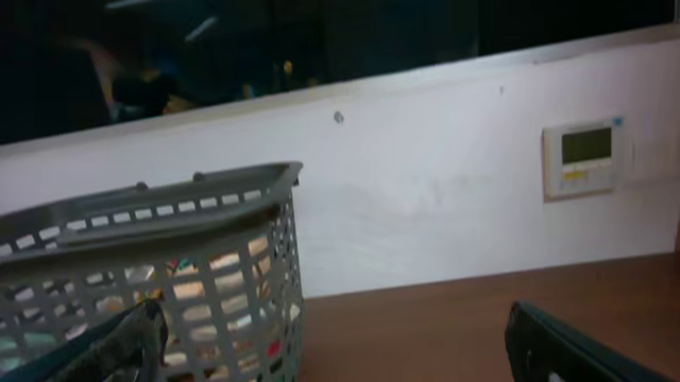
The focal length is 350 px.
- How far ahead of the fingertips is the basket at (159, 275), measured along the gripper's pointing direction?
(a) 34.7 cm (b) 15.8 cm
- (b) 15.8 cm
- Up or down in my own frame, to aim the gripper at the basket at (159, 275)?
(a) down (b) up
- (a) down
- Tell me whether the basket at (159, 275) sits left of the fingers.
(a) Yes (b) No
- (a) Yes
